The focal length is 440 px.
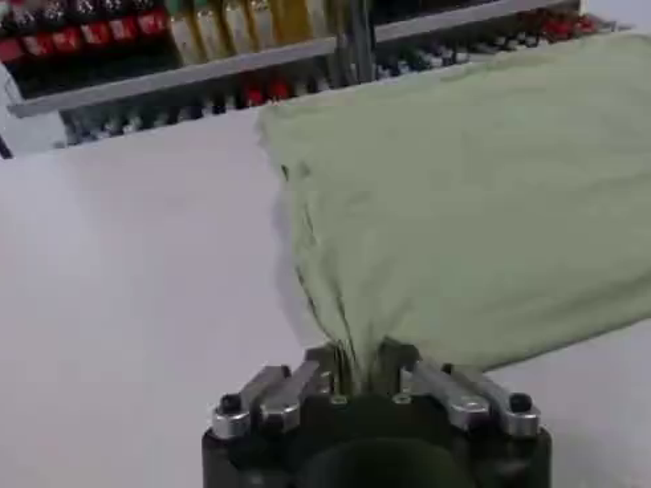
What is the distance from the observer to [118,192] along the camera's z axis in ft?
1.49

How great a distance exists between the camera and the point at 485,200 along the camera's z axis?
335 mm

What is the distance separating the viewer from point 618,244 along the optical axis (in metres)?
0.27

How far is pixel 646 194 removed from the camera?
31.1 cm

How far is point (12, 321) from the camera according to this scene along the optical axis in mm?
311

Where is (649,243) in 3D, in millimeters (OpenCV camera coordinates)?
(204, 0, 269)

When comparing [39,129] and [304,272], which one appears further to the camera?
[39,129]

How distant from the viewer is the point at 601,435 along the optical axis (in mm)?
186

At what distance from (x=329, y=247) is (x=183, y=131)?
0.35 meters

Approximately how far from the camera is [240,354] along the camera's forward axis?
0.25m

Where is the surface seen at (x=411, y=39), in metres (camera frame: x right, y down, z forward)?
(0.292, -0.692, 1.477)

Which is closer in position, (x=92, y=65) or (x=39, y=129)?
(x=92, y=65)

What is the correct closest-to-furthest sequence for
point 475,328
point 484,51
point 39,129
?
point 475,328 < point 484,51 < point 39,129

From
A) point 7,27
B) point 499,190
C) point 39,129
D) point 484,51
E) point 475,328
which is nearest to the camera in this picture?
point 475,328

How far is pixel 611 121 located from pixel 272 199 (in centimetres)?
33.2

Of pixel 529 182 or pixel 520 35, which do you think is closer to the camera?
pixel 529 182

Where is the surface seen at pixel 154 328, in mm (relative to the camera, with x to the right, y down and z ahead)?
(-110, 54, 283)

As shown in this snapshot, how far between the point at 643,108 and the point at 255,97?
106.4 centimetres

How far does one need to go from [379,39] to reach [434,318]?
3.888 ft

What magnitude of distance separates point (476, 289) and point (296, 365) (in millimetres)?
115

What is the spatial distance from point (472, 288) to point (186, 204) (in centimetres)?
27.2

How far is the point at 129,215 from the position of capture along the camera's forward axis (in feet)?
1.35

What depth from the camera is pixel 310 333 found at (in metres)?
0.26
